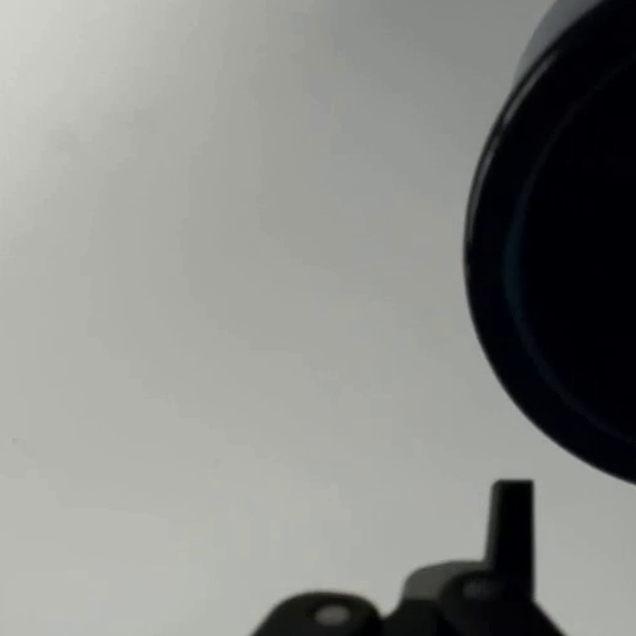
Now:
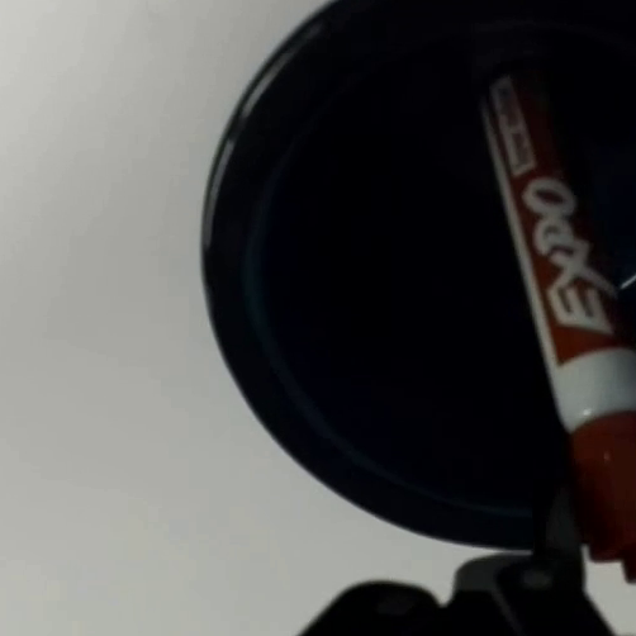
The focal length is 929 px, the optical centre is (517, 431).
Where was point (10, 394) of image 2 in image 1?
[192, 385]
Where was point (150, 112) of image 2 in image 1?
[328, 108]
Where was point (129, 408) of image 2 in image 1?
[302, 391]
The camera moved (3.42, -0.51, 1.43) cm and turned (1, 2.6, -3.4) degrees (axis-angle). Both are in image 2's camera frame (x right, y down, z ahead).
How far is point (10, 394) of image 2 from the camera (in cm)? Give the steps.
In image 1: (192, 385)
Lens distortion: small
Corrected for the turn = (192, 385) rotated by (-1, -2.6, 3.4) degrees = (147, 380)
Disparity in x = 147 - 10 = 137 px
Pixels from centre = 147 - 517 = -370 px
Depth = (focal length * move right - pixels from centre * move ahead) / disparity = (929 * 3.42 - (-370) * 1.43) / 137 = (3177.18 - (-529.1)) / 137 = 3706.28 / 137 = 27.1 cm
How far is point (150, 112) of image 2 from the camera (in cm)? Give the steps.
In image 1: (328, 108)
Lens distortion: small
Corrected for the turn = (328, 108) rotated by (-1, -2.6, 3.4) degrees = (304, 111)
Disparity in x = 304 - 150 = 154 px
Pixels from centre = 304 - 517 = -213 px
Depth = (focal length * move right - pixels from centre * move ahead) / disparity = (929 * 3.42 - (-213) * 1.43) / 154 = (3177.18 - (-304.59)) / 154 = 3481.77 / 154 = 22.6 cm
